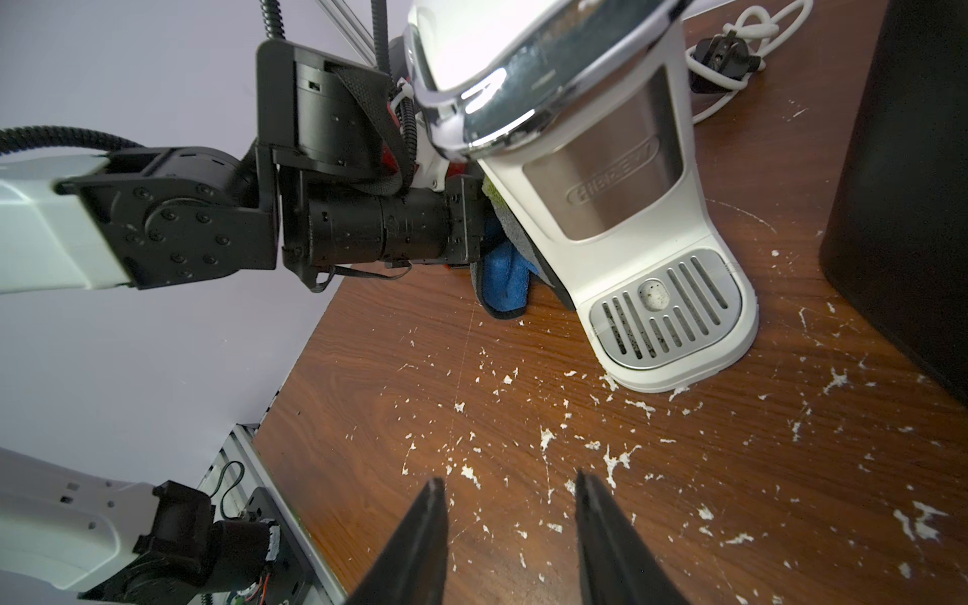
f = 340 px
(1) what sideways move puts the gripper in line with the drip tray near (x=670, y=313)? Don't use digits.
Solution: right: twelve centimetres
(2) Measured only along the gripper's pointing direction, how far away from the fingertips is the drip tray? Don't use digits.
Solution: fifteen centimetres
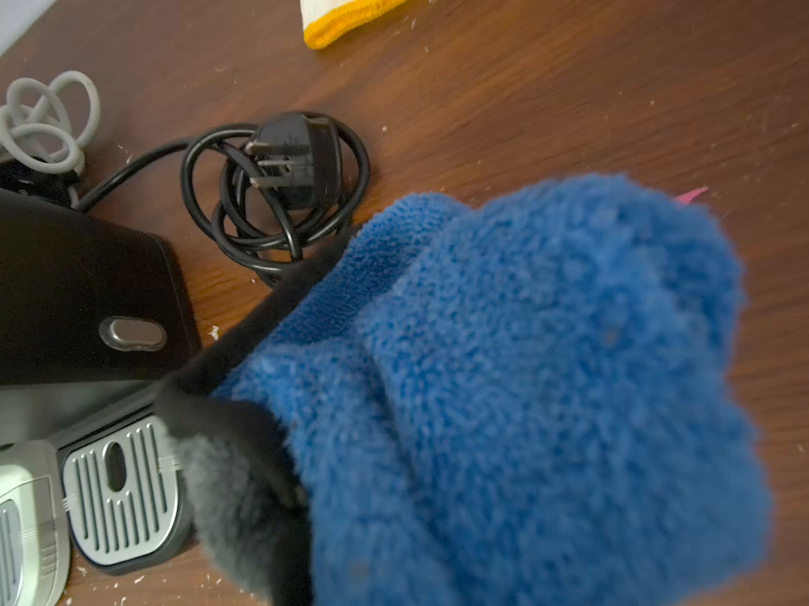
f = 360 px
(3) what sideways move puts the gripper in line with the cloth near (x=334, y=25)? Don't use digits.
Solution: left: two centimetres
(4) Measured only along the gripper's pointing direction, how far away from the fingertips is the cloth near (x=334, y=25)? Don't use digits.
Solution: nineteen centimetres
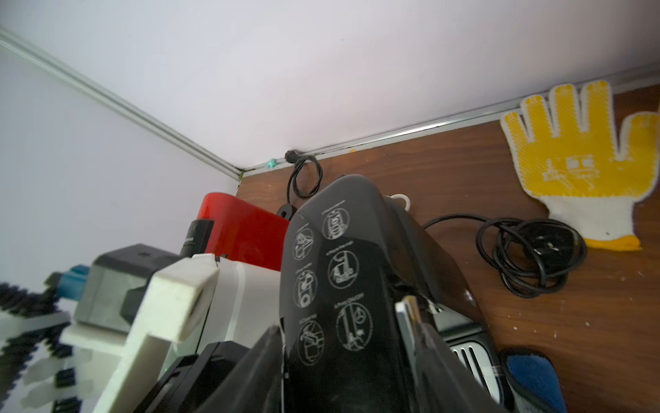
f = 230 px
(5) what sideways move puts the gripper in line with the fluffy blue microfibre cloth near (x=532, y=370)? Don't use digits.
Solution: right: twenty centimetres
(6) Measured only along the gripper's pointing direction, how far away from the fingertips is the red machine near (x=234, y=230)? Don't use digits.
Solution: thirty centimetres
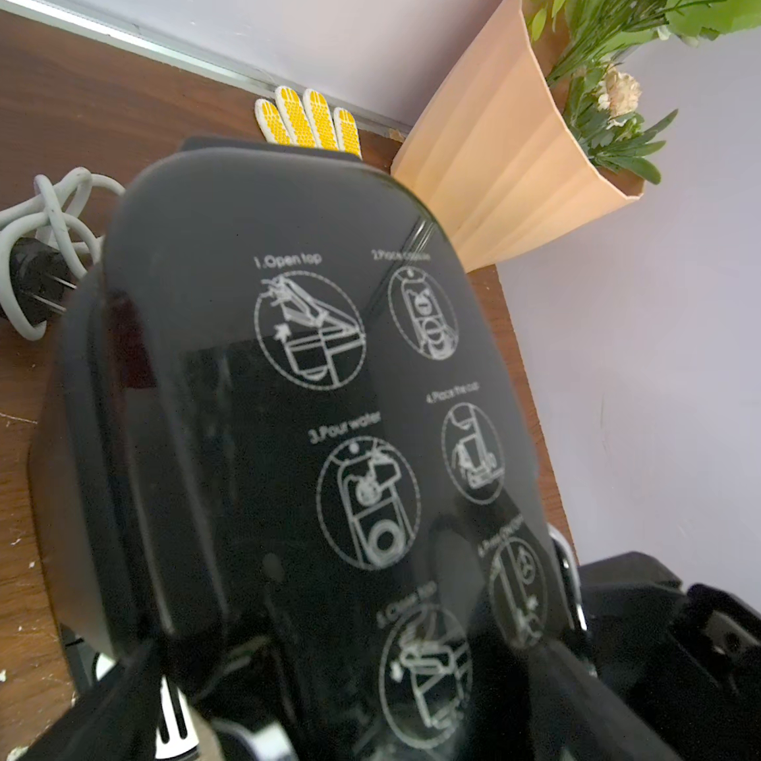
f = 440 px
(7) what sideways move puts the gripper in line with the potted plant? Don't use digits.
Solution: right: fifteen centimetres
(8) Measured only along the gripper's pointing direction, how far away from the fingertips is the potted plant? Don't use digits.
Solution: thirty-three centimetres
